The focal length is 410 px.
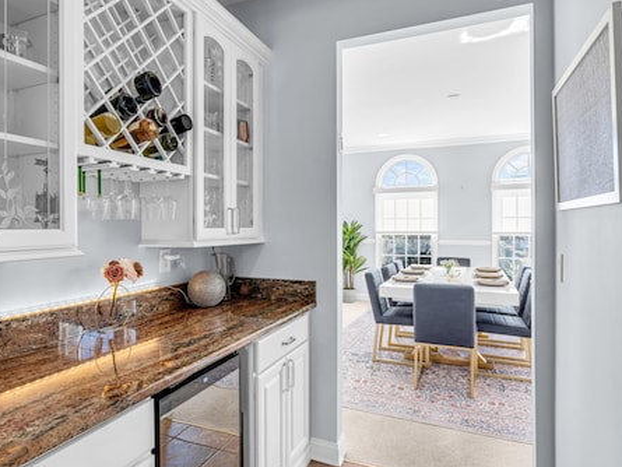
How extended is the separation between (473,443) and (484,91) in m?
3.38

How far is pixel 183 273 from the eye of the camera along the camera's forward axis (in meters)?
2.30

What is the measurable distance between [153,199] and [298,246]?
0.86m

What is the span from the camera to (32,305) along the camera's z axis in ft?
4.79

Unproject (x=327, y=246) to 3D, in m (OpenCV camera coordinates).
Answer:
(0.09, 0.07, 2.32)

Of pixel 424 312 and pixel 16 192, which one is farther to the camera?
pixel 424 312

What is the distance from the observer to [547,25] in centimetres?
193

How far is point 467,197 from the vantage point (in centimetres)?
687

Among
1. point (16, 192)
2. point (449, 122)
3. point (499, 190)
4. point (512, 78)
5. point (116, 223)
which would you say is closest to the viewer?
point (16, 192)

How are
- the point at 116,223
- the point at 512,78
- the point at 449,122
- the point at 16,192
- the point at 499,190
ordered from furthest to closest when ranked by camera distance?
the point at 499,190 → the point at 449,122 → the point at 512,78 → the point at 116,223 → the point at 16,192

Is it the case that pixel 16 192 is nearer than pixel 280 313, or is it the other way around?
pixel 16 192

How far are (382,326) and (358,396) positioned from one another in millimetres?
1160

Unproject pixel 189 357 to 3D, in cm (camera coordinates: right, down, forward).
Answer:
(-40, 41, 135)

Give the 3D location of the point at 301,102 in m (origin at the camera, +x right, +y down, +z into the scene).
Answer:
(-0.06, -0.74, 2.35)

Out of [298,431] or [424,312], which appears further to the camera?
[424,312]

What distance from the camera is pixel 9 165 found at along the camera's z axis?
1.09m

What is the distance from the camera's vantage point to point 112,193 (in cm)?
169

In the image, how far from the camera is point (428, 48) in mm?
3311

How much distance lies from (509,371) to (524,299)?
2.15 ft

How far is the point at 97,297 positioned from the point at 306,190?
1.20 m

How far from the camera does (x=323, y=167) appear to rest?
7.58 ft

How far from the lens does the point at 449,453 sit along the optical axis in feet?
8.07

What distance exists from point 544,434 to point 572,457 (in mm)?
344
